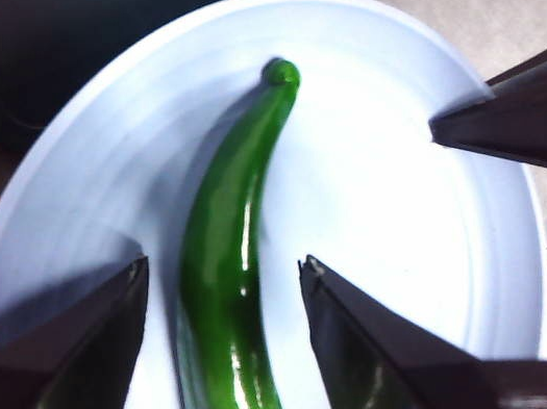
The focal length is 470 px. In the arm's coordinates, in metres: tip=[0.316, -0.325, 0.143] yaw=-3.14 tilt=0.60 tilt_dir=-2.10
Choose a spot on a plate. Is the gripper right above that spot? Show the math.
Plate: at (384, 197)
Where the gripper would land: (230, 290)
Gap right in the image ≈ 0.075 m
Gap up in the image ≈ 0.031 m
Image right, in the arm's axes = (cos(yaw), sin(yaw)) = (cos(-3.14), sin(-3.14)) = (-1.000, -0.002)
Image up, in the arm's axes = (-sin(yaw), cos(yaw)) = (0.002, -1.000)
Move = gap right × image right + gap up × image up = 0.075 × (-1.000, -0.002) + 0.031 × (0.002, -1.000) = (-0.075, -0.031) m
New position = tip + move = (0.316, -0.325) + (-0.075, -0.031) = (0.241, -0.356) m
Distance to move = √((-0.075)² + (-0.031)²) = 0.081 m
Lined up (within 0.02 m)? 0.081 ≥ 0.02, so no
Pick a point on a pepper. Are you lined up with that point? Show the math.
Pepper: at (229, 258)
Where the gripper would land: (230, 290)
Gap right in the image ≈ 0.000 m
Gap up in the image ≈ 0.008 m
Image right, in the arm's axes = (cos(yaw), sin(yaw)) = (cos(-3.14), sin(-3.14)) = (-1.000, -0.002)
Image up, in the arm's axes = (-sin(yaw), cos(yaw)) = (0.002, -1.000)
Move = gap right × image right + gap up × image up = 0.000 × (-1.000, -0.002) + 0.008 × (0.002, -1.000) = (0.000, -0.008) m
New position = tip + move = (0.316, -0.325) + (0.000, -0.008) = (0.316, -0.333) m
Distance to move = √(0.000² + (-0.008)²) = 0.008 m
Lined up (within 0.02 m)? 0.008 < 0.02, so yes
